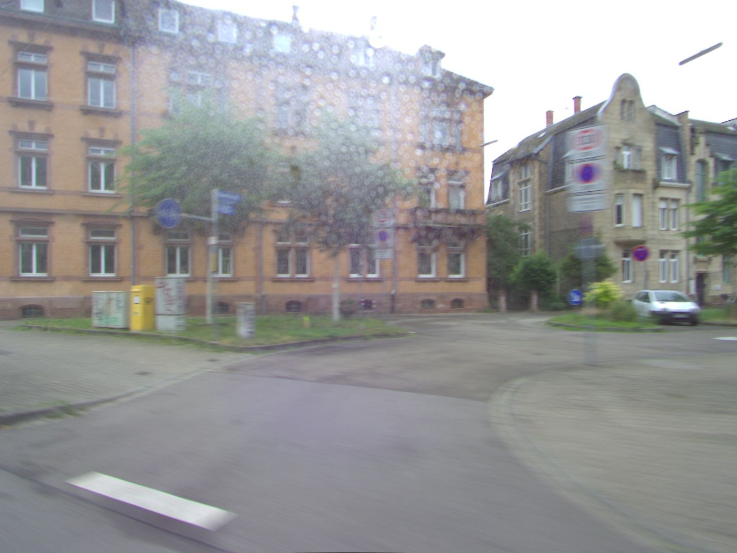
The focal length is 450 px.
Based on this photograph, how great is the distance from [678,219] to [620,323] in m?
21.4

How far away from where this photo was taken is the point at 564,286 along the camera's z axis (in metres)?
34.0

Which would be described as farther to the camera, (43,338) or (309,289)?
(309,289)

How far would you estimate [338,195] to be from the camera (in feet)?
46.6

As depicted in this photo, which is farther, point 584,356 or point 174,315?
point 174,315

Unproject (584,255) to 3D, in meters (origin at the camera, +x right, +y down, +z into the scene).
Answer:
(13.98, -1.33, 30.02)

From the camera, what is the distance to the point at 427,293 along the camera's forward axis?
2603cm

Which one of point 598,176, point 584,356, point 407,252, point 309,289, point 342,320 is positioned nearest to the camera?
point 598,176

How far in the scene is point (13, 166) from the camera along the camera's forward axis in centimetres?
1898

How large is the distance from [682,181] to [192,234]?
3376 centimetres

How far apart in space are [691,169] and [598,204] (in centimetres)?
3245

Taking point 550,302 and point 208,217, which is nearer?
point 208,217

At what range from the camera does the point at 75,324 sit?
13357 mm

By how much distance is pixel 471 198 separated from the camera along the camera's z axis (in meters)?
27.3

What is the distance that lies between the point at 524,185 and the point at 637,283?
429 inches

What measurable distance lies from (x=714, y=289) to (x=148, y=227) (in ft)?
127

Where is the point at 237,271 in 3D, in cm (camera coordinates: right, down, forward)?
(-651, -22, 2223)

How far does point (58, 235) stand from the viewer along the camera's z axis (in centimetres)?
1953

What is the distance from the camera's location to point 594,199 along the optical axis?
8.71 metres

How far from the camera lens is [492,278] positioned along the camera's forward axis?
33365 millimetres

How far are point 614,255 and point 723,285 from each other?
35.0 feet

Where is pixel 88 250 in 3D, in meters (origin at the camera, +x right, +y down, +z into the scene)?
(-12.75, -1.17, 20.03)

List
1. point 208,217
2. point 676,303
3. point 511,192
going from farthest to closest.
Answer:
point 511,192 → point 676,303 → point 208,217
